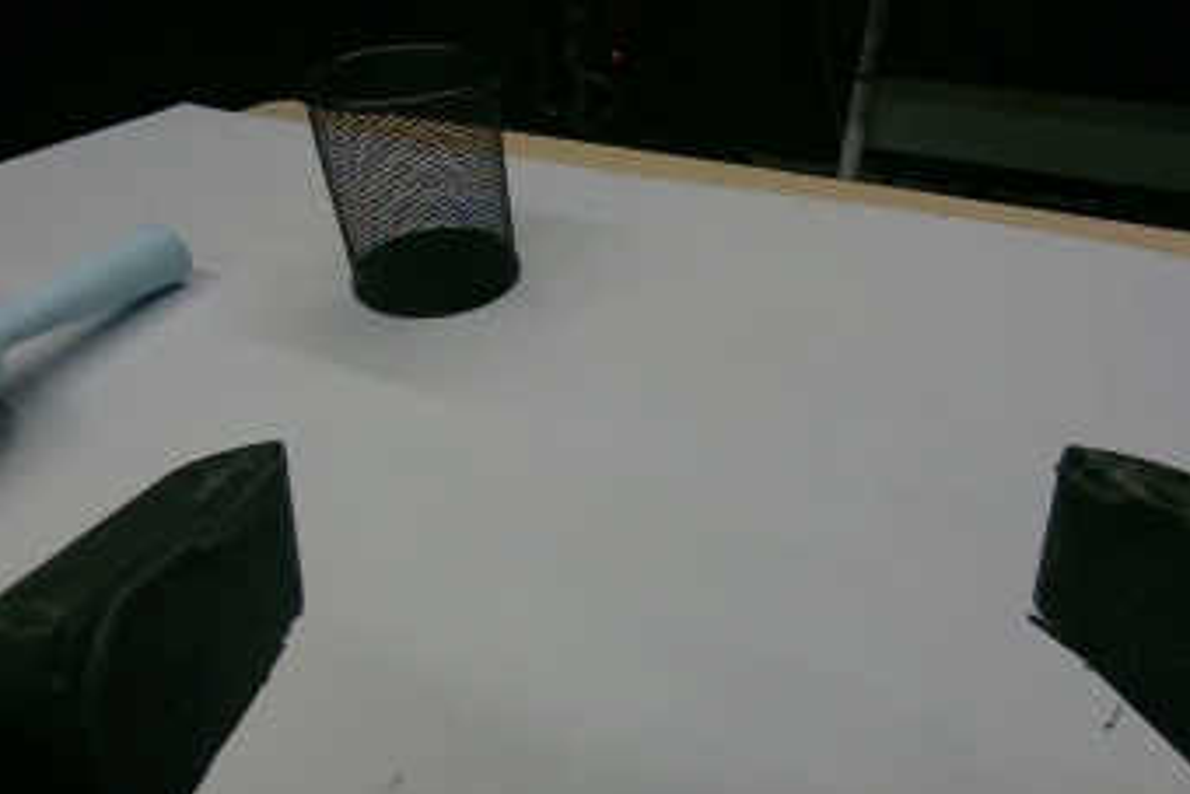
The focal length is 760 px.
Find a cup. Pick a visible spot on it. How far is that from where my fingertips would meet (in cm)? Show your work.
Where the fingertips would meet: at (656, 462), depth ~ 11.2 cm
Cup: at (404, 239), depth ~ 32.9 cm
Ahead = object depth - fingertip depth = 32.9 - 11.2 = 21.7 cm
Right of the fingertips ~ -9.2 cm
Down from the fingertips ~ -8.4 cm
Straight-line distance = sqrt(ahead**2 + right**2 + down**2) = sqrt(21.7**2 + (-9.2)**2 + (-8.4)**2) = 25.0 cm
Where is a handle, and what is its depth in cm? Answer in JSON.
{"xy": [141, 264], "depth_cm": 35.8}
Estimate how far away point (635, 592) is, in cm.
22.7
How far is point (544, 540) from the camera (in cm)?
24.5
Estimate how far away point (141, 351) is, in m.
0.34
